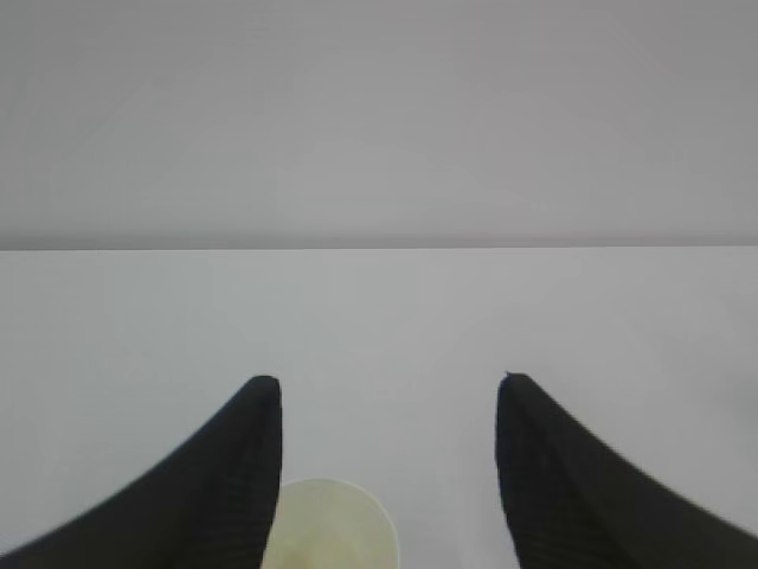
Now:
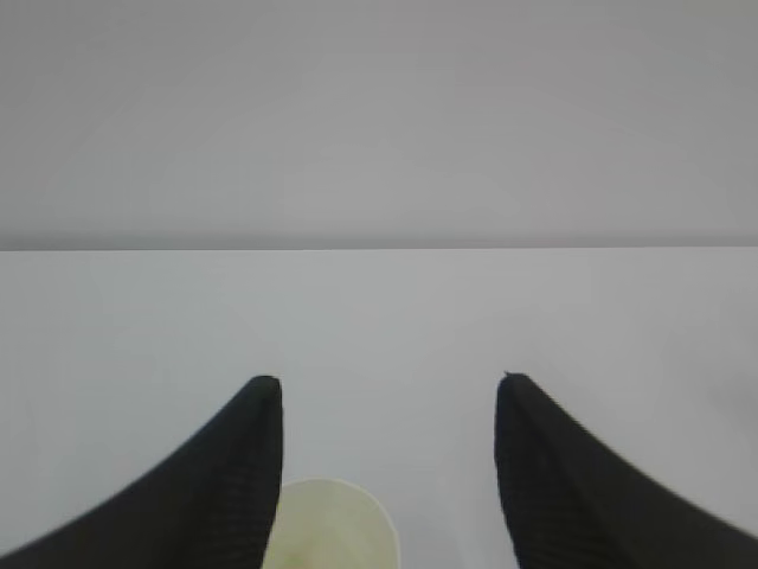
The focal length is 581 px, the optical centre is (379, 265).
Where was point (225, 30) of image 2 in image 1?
[225, 30]
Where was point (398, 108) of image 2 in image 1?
[398, 108]
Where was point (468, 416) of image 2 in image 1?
[468, 416]
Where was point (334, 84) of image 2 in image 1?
[334, 84]
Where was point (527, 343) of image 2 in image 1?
[528, 343]
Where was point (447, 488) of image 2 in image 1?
[447, 489]
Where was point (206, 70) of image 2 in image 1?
[206, 70]
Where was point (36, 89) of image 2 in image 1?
[36, 89]
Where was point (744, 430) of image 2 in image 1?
[745, 430]
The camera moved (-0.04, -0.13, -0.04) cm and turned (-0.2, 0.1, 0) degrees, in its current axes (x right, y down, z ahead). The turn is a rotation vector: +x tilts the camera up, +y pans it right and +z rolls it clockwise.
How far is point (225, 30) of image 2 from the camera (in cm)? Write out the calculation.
Same point in image 1: (225, 30)
Lens distortion: small
With the camera's turn undone = (225, 30) rotated by (0.2, -0.1, 0) degrees = (224, 28)
Parallax in y = 28 - 30 = -2 px, too small to triangulate
Estimated depth ≈ 44.3 cm
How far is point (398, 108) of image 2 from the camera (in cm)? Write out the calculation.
Same point in image 1: (398, 108)
Lens distortion: small
With the camera's turn undone = (398, 108) rotated by (0.2, -0.1, 0) degrees = (397, 106)
Parallax in y = 106 - 108 = -2 px, too small to triangulate
Estimated depth ≈ 50.6 cm
